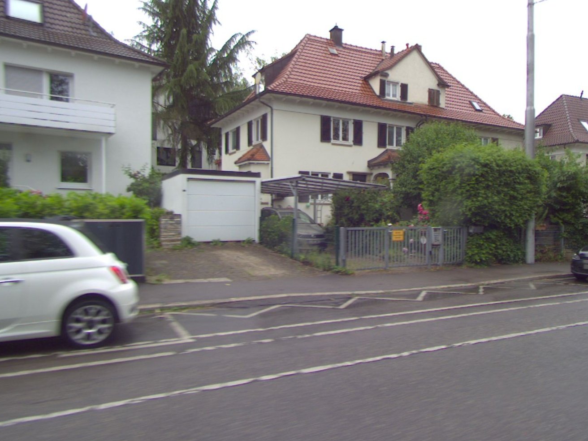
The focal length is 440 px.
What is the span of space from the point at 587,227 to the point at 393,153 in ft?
28.0

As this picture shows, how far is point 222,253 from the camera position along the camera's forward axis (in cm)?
1309

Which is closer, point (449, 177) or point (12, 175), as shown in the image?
point (449, 177)

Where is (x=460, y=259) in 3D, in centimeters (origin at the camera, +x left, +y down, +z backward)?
(-525, 118, -1369)

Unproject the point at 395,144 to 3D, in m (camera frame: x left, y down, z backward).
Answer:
(-4.91, -3.48, -20.97)

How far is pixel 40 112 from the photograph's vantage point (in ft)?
50.0

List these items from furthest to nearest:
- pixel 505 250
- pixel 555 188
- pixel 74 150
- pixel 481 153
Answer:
pixel 74 150, pixel 555 188, pixel 505 250, pixel 481 153

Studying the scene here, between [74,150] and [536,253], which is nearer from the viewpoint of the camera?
[536,253]

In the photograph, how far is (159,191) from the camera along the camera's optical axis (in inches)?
664

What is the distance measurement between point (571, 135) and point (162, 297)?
111 feet

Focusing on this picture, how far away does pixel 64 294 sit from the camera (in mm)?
5235

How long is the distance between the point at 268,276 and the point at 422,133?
43.5 ft

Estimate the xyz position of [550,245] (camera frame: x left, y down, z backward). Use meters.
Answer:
(-9.48, 0.88, -15.89)

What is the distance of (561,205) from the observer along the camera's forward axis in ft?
53.4

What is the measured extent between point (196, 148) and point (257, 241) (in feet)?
89.0

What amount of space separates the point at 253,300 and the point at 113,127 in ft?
41.2

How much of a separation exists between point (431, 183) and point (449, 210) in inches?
42.0

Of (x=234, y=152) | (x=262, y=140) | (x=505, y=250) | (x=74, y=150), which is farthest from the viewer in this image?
(x=234, y=152)

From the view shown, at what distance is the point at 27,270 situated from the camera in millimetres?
5148

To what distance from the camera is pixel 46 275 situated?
5220 millimetres

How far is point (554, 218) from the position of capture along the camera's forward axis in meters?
16.0

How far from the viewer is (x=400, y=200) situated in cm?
2044

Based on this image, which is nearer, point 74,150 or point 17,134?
point 17,134
